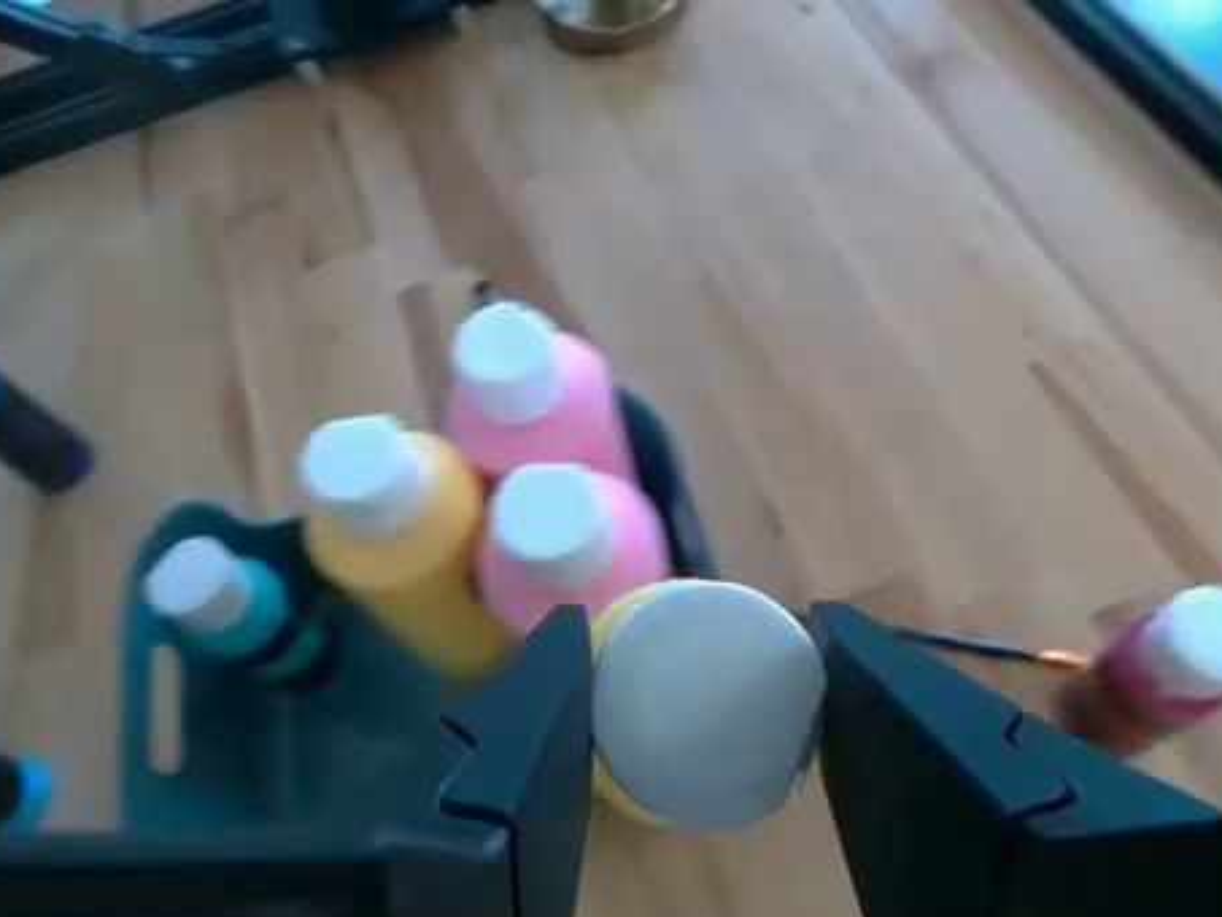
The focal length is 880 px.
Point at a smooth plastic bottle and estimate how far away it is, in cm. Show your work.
Location: (691, 707)
Endpoints: (708, 581), (708, 832)
Apparent size = 832 − 581 = 251 px
True size ≈ 2.7 cm
Depth = focal length × true size / apparent size = 880 × 2.7 / 251 = 9.5 cm
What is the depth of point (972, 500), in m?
0.371
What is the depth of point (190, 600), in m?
0.282
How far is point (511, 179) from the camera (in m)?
0.499
